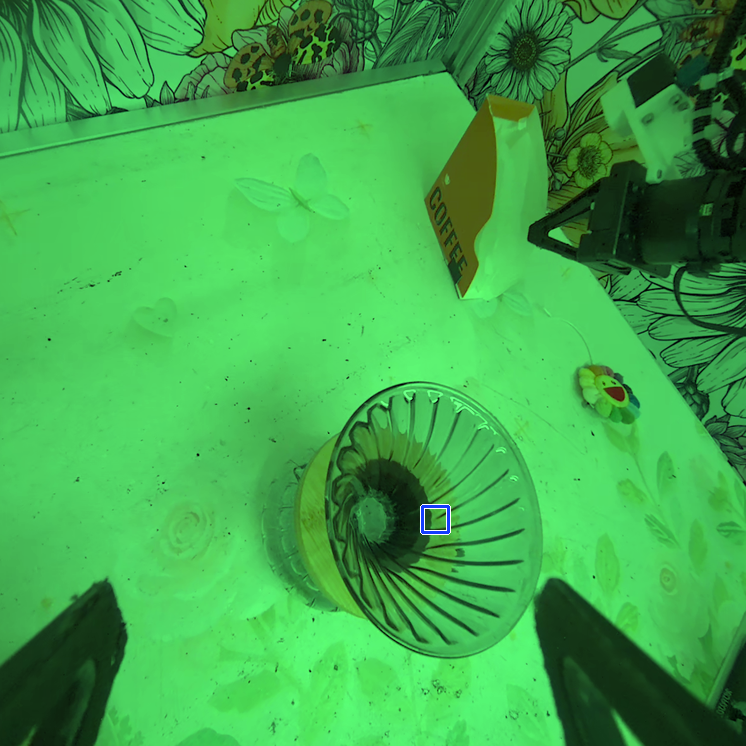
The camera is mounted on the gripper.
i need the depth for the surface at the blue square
approximately 24.2 cm

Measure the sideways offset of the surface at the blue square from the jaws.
right: 6.1 cm

